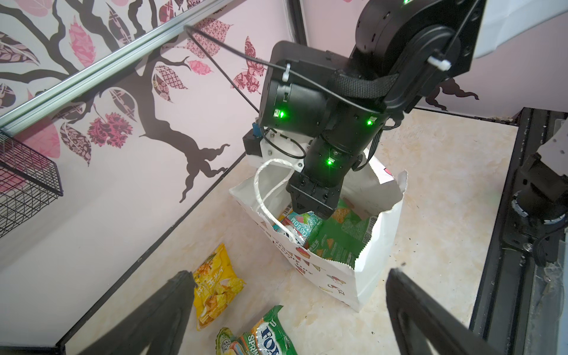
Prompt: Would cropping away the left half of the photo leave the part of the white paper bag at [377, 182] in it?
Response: yes

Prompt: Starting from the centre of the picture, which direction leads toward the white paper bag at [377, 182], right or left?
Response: right

